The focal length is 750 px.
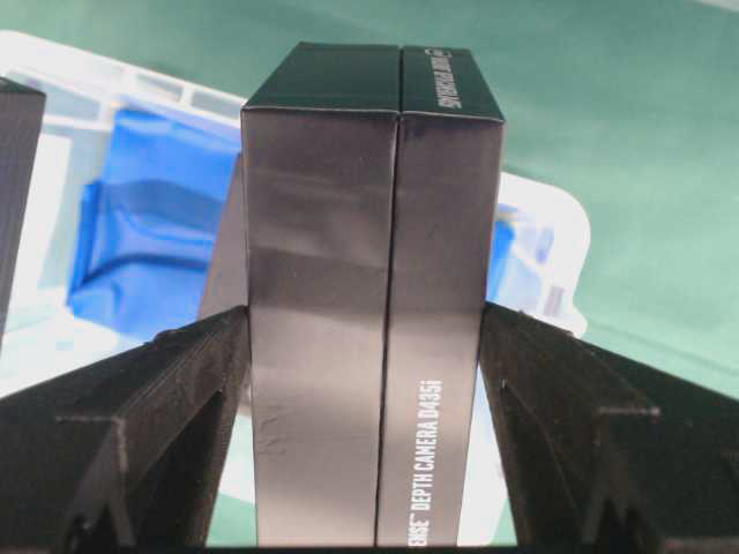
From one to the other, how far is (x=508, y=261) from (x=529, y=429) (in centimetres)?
36.4

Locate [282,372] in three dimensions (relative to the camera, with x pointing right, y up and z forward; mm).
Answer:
(-16, -17, 148)

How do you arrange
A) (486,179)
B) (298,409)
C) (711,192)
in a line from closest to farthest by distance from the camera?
(486,179)
(298,409)
(711,192)

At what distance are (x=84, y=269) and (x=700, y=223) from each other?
16.38 inches

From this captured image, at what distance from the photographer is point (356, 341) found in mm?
144

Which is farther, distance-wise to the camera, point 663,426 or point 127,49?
point 127,49

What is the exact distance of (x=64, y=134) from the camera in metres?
0.47

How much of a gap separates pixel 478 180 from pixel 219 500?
48.4 centimetres

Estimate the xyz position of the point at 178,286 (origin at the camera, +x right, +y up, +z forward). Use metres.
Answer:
(-0.127, 0.000, 0.513)

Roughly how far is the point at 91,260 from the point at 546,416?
0.47 meters

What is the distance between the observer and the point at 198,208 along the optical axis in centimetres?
50.7

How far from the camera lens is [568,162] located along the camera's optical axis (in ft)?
1.62

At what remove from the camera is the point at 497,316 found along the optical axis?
0.13 meters

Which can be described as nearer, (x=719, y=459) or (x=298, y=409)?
(x=719, y=459)

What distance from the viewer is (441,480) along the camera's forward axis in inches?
6.30

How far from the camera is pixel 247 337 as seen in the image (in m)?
0.15

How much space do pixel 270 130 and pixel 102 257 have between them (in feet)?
1.41

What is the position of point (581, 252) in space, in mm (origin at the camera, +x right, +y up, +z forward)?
(101, 16, 351)

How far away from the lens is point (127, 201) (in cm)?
51.3

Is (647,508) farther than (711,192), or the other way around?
(711,192)

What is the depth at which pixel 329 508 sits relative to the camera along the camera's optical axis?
0.16 metres

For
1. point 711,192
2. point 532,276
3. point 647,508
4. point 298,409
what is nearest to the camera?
point 647,508

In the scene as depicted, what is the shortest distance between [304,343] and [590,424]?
0.223ft
